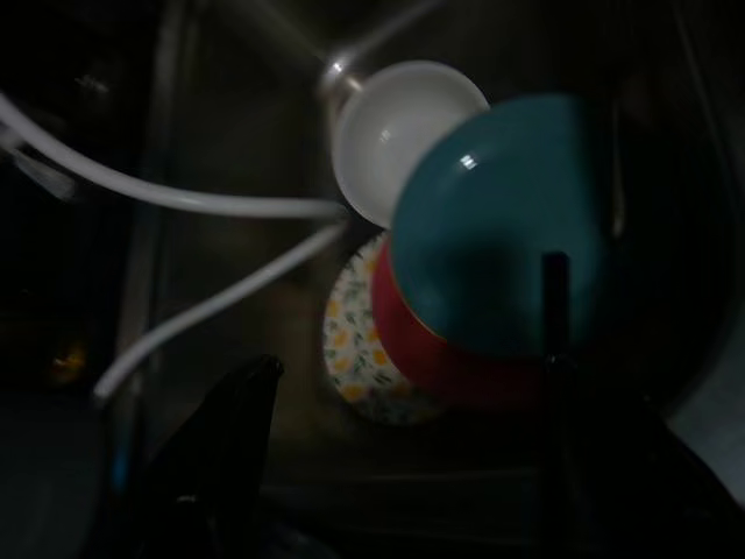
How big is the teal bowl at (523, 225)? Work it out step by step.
Real span ≈ 16.3 cm
Edges: (391, 235), (610, 220)
Apparent span = √((610 - 391)² + (235 - 220)²) = 220 px
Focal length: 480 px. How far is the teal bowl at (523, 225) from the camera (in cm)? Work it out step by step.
Distance from the camera = focal length × real span / apparent span = 480 × 16.3 / 220 = 35.6 cm
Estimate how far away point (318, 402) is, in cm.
40.7
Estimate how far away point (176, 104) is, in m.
0.400
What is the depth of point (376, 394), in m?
0.404
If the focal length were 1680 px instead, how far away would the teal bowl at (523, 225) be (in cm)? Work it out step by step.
Distance from the camera = focal length × real span / apparent span = 1680 × 16.3 / 220 = 124.5 cm
